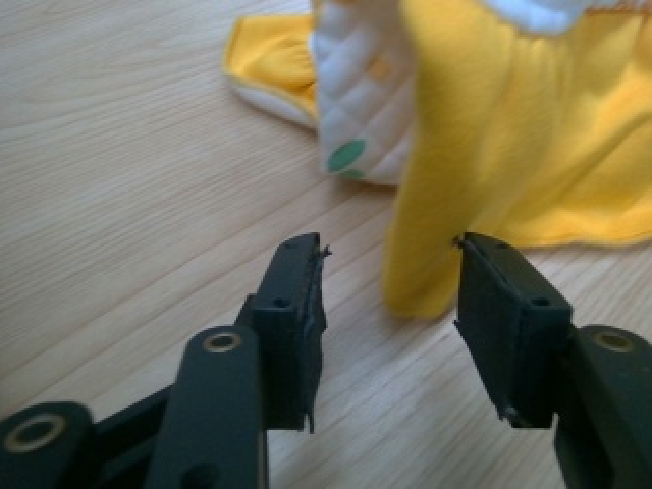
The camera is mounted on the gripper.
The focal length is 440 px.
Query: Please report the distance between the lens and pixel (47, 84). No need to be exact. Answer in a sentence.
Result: Looking through the camera, pixel (47, 84) is about 18 cm away.
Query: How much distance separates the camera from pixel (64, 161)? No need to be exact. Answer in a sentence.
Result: The distance from the camera to pixel (64, 161) is 16 cm.
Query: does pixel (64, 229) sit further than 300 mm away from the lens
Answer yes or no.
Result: No.
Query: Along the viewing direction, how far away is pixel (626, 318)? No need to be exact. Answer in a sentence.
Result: Along the camera's viewing axis, pixel (626, 318) is 13 cm out.
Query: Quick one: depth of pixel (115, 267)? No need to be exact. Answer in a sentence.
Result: Measured from the camera, pixel (115, 267) is 14 cm away.
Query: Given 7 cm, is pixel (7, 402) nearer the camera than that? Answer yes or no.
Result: No.
